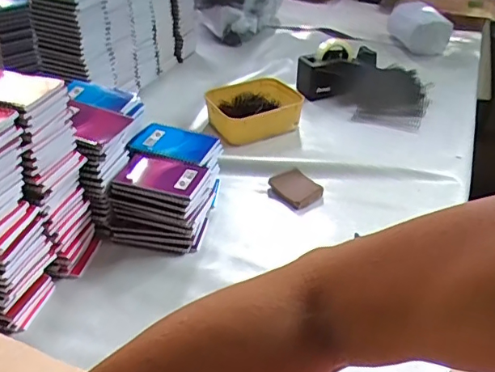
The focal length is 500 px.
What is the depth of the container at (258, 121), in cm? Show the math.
Opposite edges: (208, 121), (304, 99)
Real size ≈ 22.0 cm
Size in pixels = √((304 − 208)² + (121 − 99)²) = 98 px
Depth = focal length × real size ÷ size in pixels = 500 × 22.0 ÷ 98 = 112.2 cm
